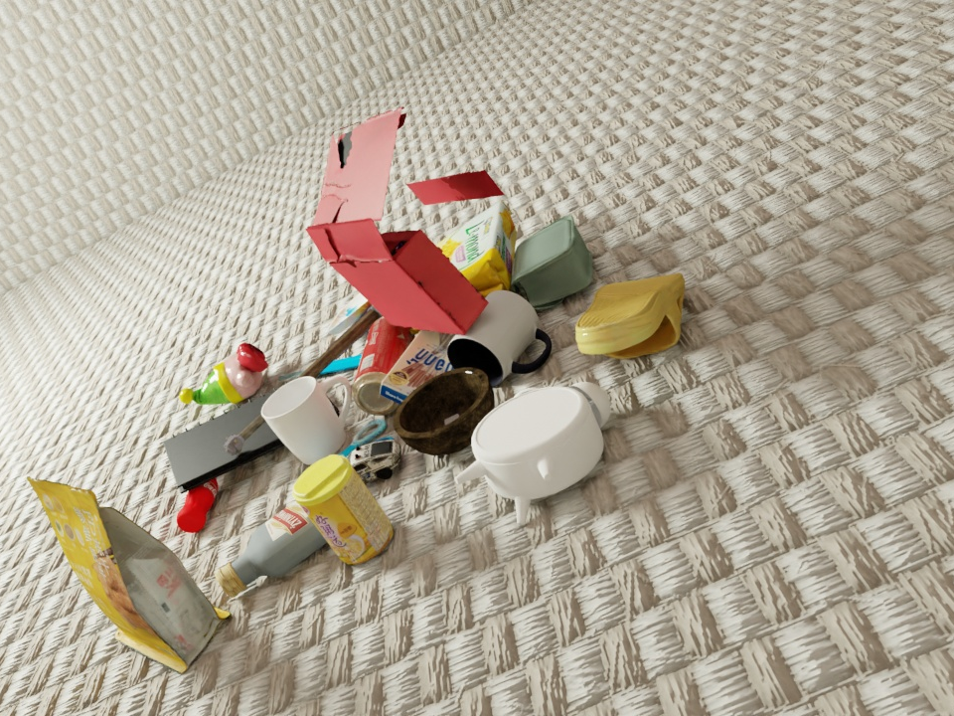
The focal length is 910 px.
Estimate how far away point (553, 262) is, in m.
1.194
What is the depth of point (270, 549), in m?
0.990
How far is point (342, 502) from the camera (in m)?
0.916
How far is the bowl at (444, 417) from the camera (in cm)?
104.1
